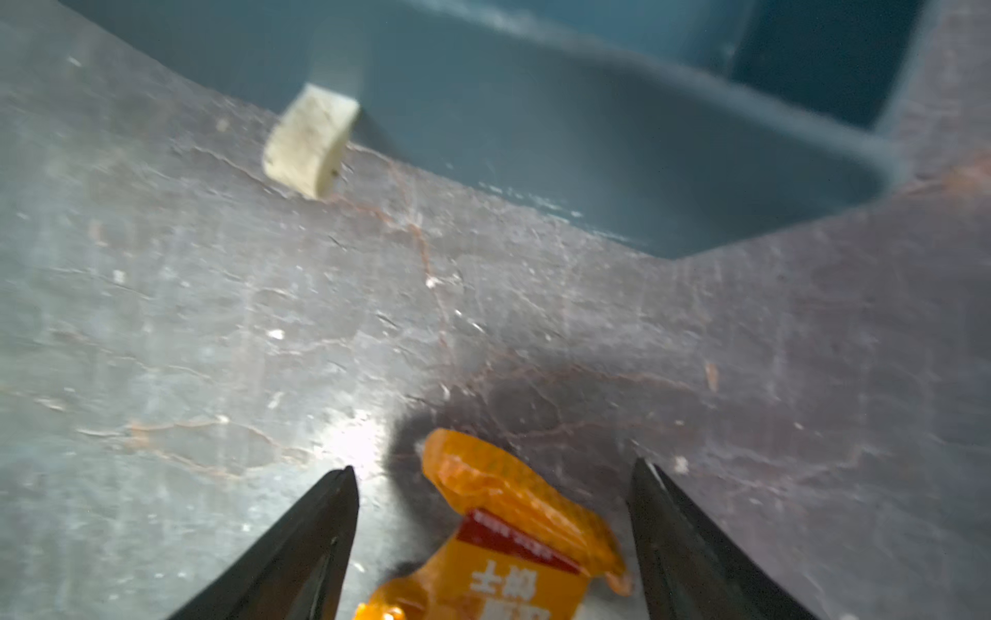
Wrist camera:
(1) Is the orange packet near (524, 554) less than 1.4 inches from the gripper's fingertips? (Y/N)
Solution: Y.
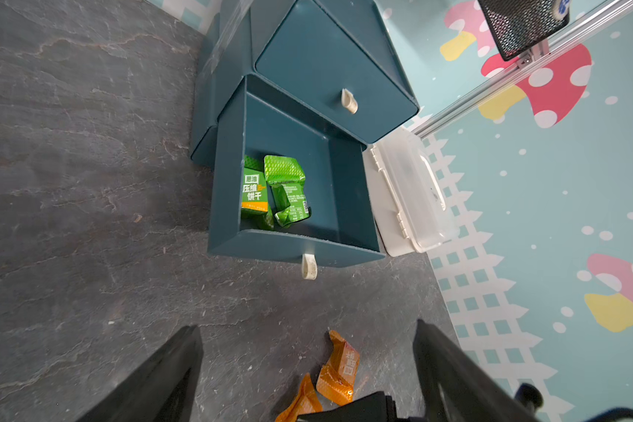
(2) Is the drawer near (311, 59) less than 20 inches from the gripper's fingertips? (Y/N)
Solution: Y.
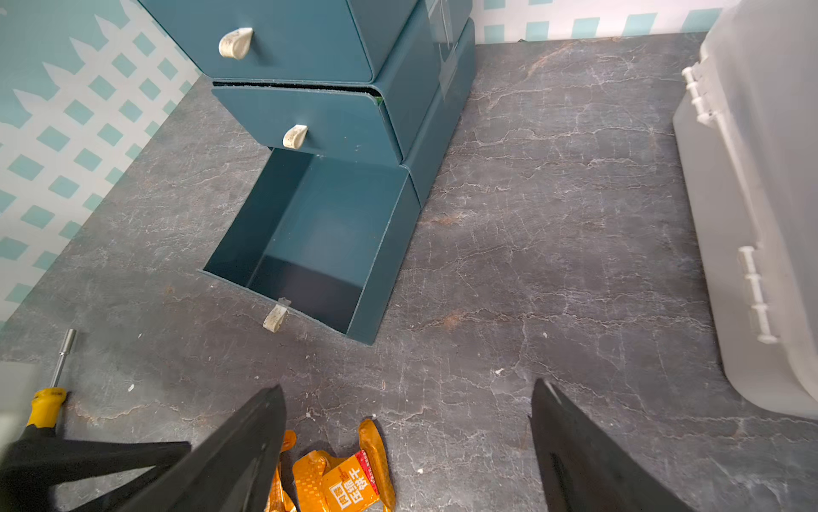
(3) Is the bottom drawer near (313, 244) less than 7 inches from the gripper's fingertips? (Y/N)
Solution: N.
